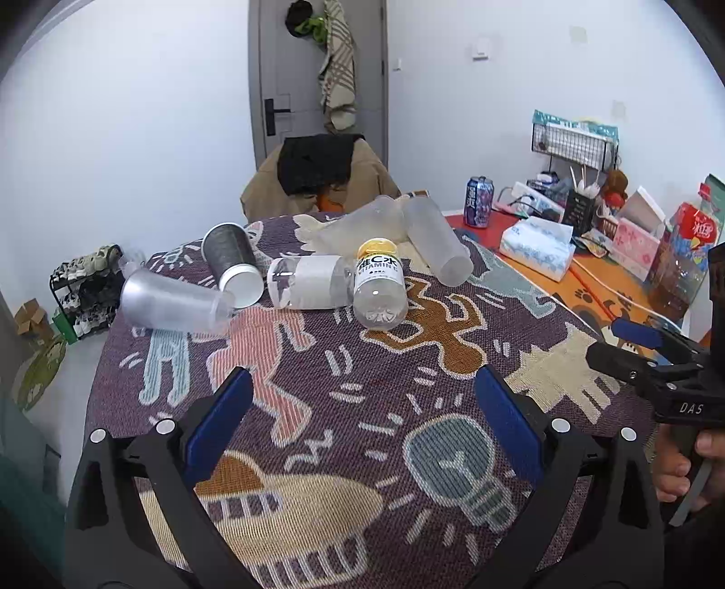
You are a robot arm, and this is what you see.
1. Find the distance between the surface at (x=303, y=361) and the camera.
Approximately 0.289 m
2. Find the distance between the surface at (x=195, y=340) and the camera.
Approximately 0.310 m
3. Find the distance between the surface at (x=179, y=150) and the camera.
Approximately 1.201 m
